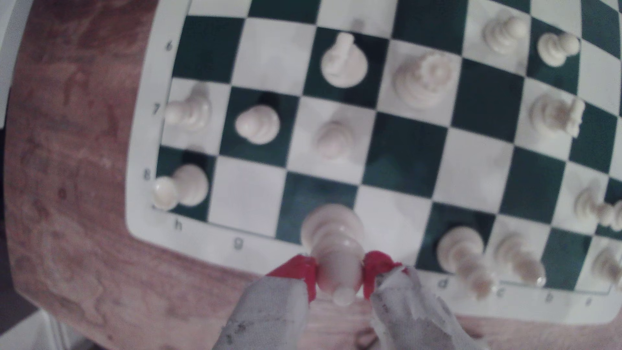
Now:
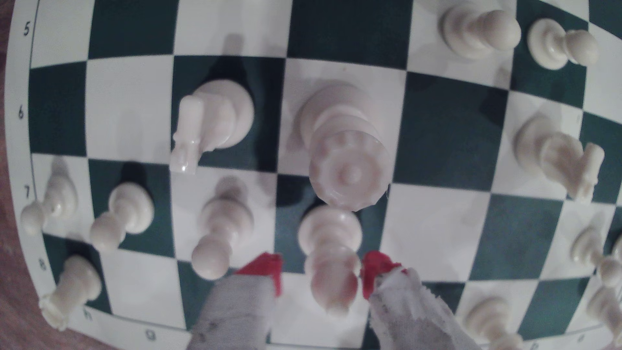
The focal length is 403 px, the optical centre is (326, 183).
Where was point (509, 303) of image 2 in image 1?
[529, 241]
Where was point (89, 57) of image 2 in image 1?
[248, 16]
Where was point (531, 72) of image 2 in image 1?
[540, 67]
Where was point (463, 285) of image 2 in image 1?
[494, 217]
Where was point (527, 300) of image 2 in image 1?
[543, 243]
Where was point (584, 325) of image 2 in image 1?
[590, 288]
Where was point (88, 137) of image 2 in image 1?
[235, 70]
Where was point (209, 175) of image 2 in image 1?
[327, 105]
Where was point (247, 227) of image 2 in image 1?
[350, 145]
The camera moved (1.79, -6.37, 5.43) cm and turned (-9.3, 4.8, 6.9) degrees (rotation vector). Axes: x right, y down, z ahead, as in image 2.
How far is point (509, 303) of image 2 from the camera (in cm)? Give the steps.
Same point in image 1: (529, 241)
Lens distortion: too large to triangulate
Depth ≈ 14.9 cm
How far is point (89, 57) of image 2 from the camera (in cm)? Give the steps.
Same point in image 1: (248, 16)
Lens distortion: too large to triangulate
Depth ≈ 11.2 cm
